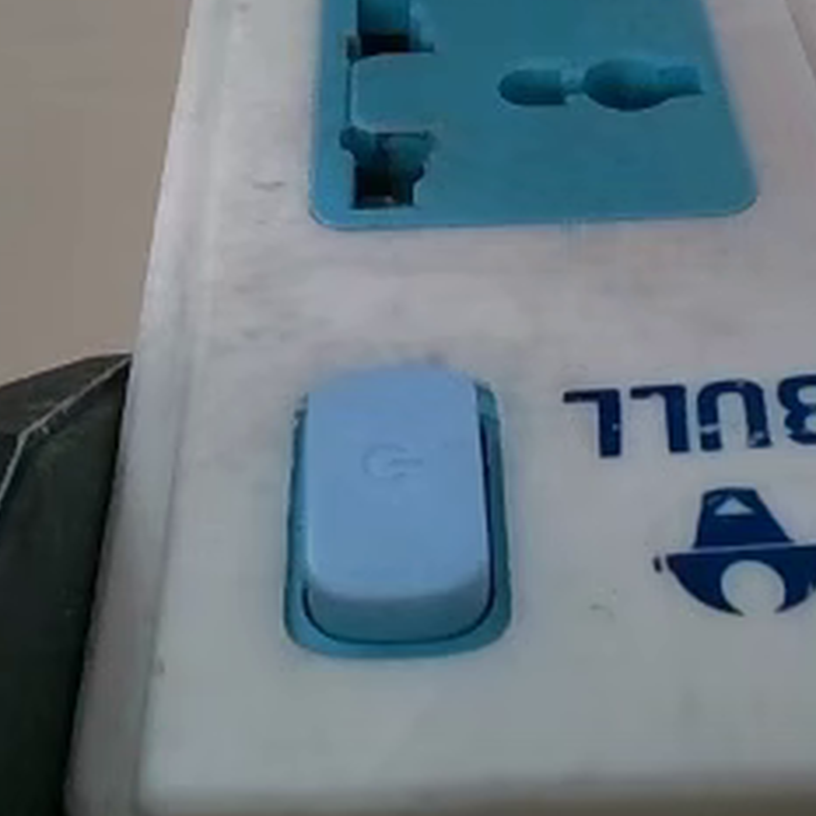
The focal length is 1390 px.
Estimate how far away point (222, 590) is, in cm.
7.5
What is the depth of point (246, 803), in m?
0.07
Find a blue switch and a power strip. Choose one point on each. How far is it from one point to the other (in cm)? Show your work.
Blue switch: at (397, 569), depth ≈ 7.4 cm
Power strip: at (576, 632), depth ≈ 7.4 cm
Offset in the image plane ≈ 1.0 cm
Depth offset = 7.4 - 7.4 = 0.0 cm
Distance = sqrt(offset in the image plane^2 + depth offset^2) = sqrt(1.0^2 + 0.0^2) = 1.0 cm
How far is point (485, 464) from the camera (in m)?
0.08
